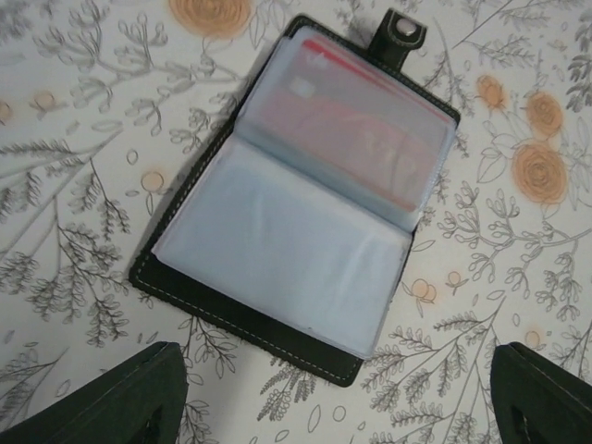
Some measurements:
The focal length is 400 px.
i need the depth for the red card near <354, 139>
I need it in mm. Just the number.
187

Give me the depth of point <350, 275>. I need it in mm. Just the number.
174

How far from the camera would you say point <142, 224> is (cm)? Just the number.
17.4

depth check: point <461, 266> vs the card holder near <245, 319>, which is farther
point <461, 266>

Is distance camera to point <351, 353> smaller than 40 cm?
Yes

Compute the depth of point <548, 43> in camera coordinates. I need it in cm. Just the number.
24.6

